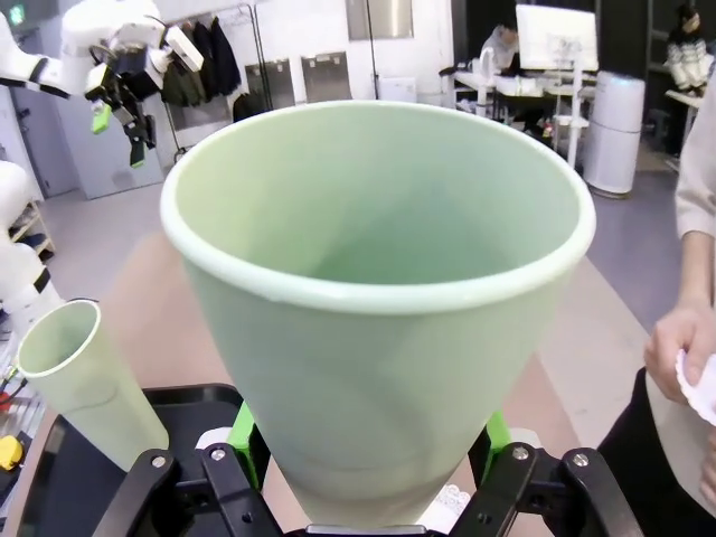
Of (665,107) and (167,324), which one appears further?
(665,107)

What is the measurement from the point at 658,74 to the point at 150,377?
538.5 cm

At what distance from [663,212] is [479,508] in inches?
119.98

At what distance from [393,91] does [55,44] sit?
3.41m

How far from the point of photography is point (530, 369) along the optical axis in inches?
15.22

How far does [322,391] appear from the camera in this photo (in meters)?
0.06

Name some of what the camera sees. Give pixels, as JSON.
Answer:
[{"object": "white scrap", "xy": [700, 387]}]

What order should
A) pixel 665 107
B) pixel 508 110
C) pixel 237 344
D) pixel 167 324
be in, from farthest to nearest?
pixel 665 107 → pixel 508 110 → pixel 167 324 → pixel 237 344

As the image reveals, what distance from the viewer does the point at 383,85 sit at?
341.4 centimetres

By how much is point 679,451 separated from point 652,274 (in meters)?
1.89

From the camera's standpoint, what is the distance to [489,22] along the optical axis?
10.534 feet

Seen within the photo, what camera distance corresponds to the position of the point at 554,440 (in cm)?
31.7

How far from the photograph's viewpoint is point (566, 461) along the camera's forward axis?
89 mm

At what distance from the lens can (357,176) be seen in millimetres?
110

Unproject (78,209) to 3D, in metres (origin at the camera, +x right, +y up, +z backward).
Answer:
(-2.845, 0.733, -3.347)

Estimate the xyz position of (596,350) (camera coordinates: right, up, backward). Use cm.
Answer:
(95.5, -27.7, -143.0)

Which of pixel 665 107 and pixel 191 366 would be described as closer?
pixel 191 366

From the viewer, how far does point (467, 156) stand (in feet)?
0.32
